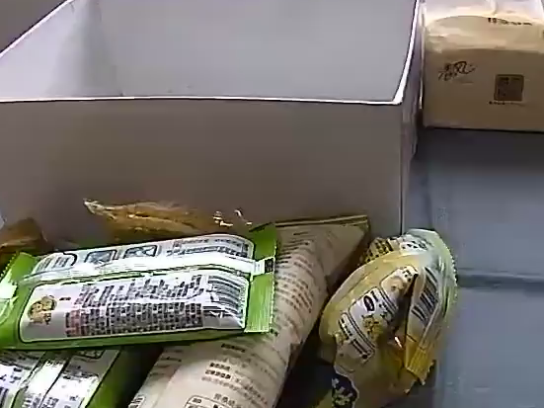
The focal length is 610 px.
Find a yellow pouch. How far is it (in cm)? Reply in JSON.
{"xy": [389, 320], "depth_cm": 25.9}
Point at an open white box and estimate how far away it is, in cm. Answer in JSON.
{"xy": [187, 142], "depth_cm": 32.8}
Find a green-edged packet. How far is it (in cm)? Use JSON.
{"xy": [127, 295], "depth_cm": 27.4}
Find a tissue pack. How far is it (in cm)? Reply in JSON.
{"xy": [507, 73], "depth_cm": 41.2}
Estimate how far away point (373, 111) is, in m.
0.282
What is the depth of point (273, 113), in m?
0.299
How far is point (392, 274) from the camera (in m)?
0.264
